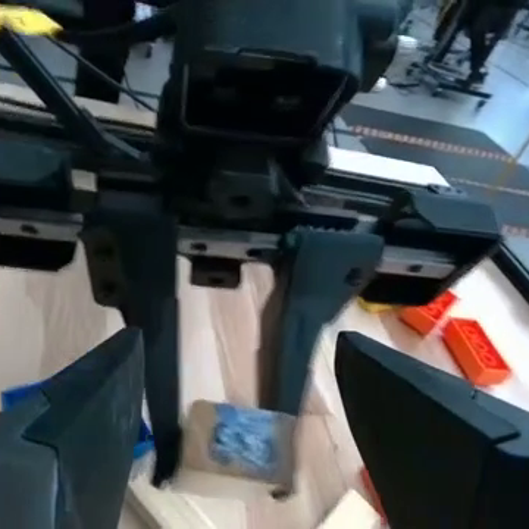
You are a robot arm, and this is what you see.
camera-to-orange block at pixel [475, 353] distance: 43.6 centimetres
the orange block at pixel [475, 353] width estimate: 3.9 centimetres
